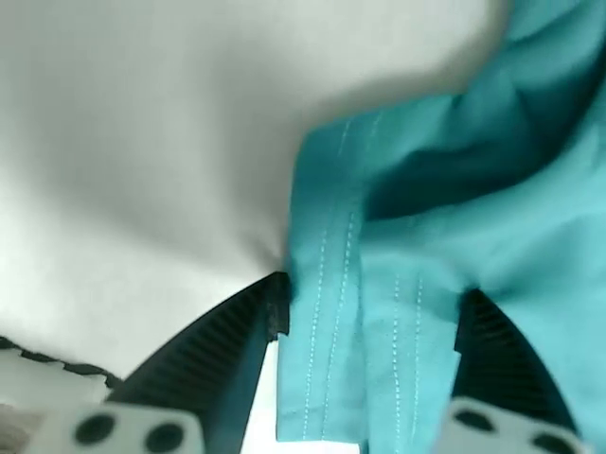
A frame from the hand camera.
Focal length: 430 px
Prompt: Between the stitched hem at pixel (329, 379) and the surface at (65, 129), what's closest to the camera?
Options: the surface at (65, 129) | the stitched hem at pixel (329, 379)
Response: the surface at (65, 129)

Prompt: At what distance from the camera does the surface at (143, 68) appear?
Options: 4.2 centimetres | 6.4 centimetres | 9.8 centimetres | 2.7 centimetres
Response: 9.8 centimetres

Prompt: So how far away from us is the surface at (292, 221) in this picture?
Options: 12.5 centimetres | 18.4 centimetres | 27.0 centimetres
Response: 12.5 centimetres

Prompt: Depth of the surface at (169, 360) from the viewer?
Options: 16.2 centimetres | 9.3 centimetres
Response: 9.3 centimetres

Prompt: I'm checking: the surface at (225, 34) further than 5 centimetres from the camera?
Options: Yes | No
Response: Yes

